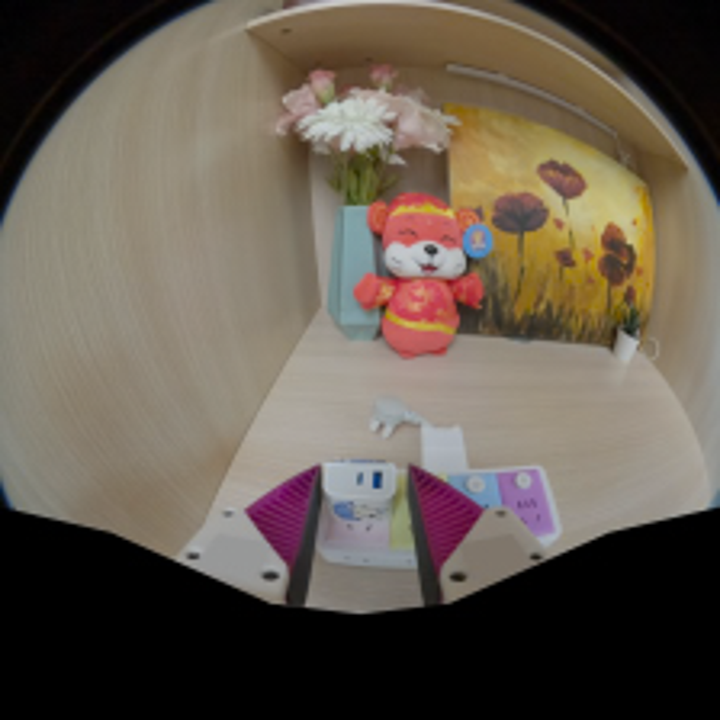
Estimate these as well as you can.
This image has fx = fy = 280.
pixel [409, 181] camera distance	392mm
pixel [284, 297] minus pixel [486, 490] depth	197mm
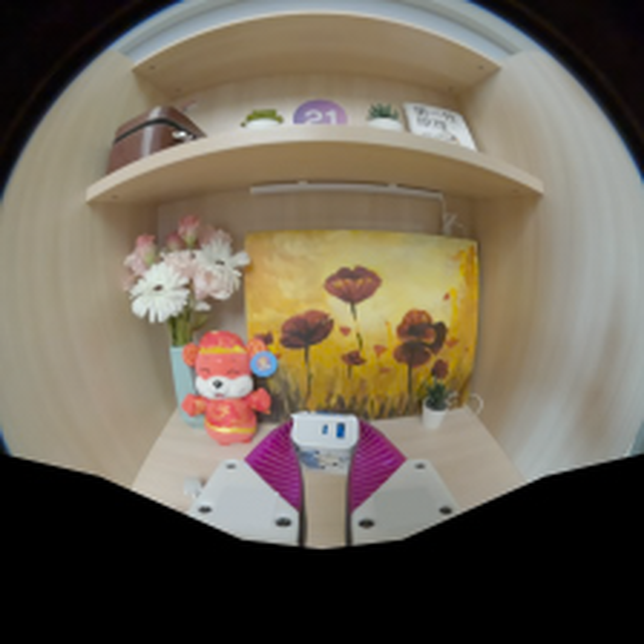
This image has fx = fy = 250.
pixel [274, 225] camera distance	480mm
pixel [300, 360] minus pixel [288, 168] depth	148mm
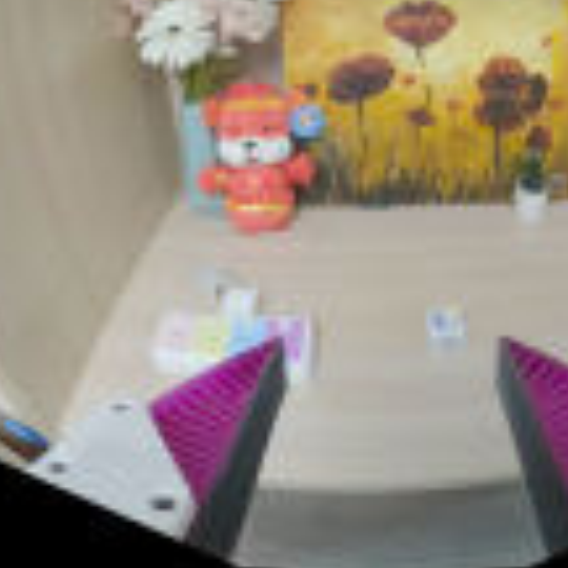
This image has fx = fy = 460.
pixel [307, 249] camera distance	679mm
